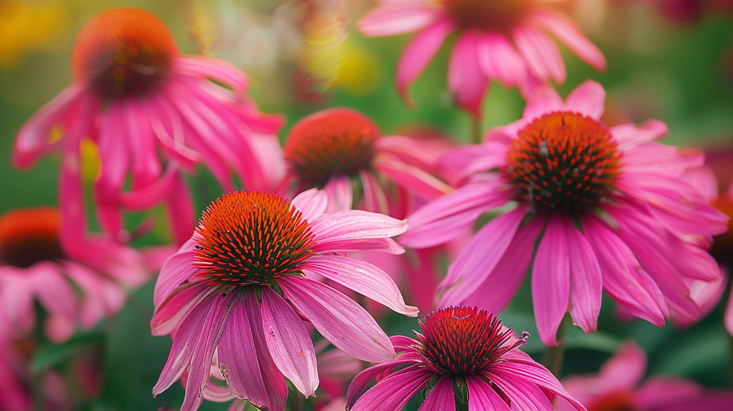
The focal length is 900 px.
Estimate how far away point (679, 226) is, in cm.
29.2
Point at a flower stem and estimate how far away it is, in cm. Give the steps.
Pixel: (557, 351)
Edges: (551, 372), (567, 313)
Size in pixels = sqrt((567 - 551)^2 + (372 - 313)^2) = 61 px
Actual size ≈ 1.9 cm
Depth = focal length * actual size / size in pixels = 900 * 1.9 / 61 = 28.0 cm
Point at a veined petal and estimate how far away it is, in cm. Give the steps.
Pixel: (339, 319)
Edges: (281, 277), (391, 359)
Size in pixels = sqrt((391 - 281)^2 + (359 - 277)^2) = 137 px
Actual size ≈ 3.8 cm
Depth = focal length * actual size / size in pixels = 900 * 3.8 / 137 = 25.0 cm
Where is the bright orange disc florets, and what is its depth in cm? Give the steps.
Pixel: (250, 239)
Edges: (195, 248), (311, 232)
Size in pixels = sqrt((311 - 195)^2 + (248 - 232)^2) = 117 px
Actual size ≈ 3.4 cm
Depth = focal length * actual size / size in pixels = 900 * 3.4 / 117 = 26.2 cm
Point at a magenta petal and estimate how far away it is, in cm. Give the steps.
Pixel: (551, 279)
Edges: (546, 344), (554, 215)
Size in pixels = sqrt((554 - 546)^2 + (344 - 215)^2) = 129 px
Actual size ≈ 3.9 cm
Depth = focal length * actual size / size in pixels = 900 * 3.9 / 129 = 27.2 cm
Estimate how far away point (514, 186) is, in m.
0.305
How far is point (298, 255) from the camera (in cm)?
26.1
